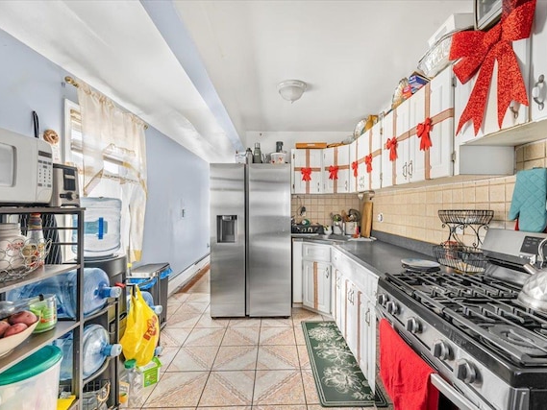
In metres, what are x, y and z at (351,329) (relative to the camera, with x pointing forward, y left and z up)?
(2.28, -0.65, -1.03)

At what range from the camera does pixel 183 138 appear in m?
4.03

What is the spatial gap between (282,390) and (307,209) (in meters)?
2.37

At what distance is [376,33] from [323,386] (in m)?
2.47

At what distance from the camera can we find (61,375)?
1534 millimetres

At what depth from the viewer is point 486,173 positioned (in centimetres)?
143

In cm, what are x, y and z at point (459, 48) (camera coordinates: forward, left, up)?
(126, -87, 73)

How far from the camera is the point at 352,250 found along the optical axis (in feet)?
8.43

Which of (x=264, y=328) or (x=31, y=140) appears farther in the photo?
(x=264, y=328)

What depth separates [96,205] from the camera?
222cm

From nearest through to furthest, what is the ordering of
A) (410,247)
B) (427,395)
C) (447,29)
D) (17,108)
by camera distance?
1. (427,395)
2. (447,29)
3. (17,108)
4. (410,247)

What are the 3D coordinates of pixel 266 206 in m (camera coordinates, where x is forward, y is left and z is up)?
(3.26, 0.07, -0.02)

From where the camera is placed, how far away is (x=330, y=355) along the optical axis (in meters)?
2.37

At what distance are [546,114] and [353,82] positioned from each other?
181 cm

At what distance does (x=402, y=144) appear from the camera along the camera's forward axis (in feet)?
6.77

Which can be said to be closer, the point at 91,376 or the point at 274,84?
the point at 91,376

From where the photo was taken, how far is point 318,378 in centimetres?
208

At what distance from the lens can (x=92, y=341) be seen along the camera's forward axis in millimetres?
1617

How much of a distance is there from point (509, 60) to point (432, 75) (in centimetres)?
62

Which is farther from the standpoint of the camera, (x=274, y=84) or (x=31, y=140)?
(x=274, y=84)

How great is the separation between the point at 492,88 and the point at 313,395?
208 centimetres

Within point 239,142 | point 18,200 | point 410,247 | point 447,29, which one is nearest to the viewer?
point 18,200

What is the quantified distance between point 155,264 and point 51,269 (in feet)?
6.02
